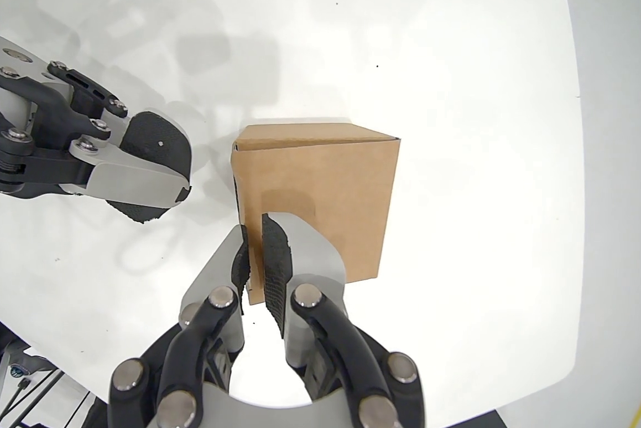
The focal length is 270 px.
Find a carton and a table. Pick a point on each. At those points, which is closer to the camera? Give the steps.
Carton: pixel (327, 193), depth: about 12.7 cm
Table: pixel (467, 115), depth: about 19.8 cm
Depths: 12.7 < 19.8
Closer: carton
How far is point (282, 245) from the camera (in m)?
0.109
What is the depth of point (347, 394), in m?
0.063
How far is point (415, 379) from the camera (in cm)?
6.9
